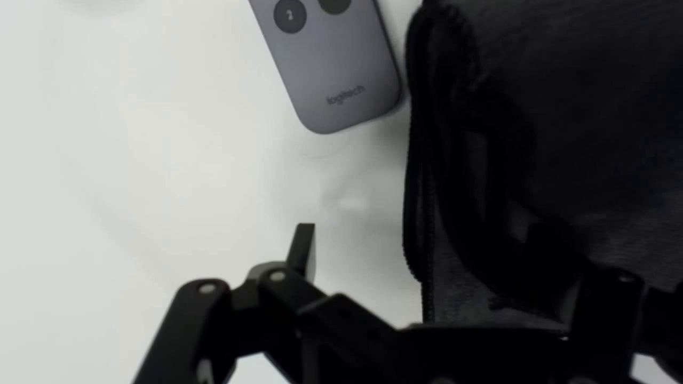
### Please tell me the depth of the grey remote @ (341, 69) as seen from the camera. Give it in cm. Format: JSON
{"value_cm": 16.4}

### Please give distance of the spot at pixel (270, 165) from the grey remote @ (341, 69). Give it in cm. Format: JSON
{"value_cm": 5.8}

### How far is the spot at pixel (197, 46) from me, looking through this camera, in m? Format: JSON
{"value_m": 0.173}

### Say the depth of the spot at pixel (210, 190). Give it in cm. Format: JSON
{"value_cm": 19.9}

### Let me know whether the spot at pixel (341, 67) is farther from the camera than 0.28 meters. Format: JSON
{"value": false}

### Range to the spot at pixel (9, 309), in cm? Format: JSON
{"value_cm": 24.8}

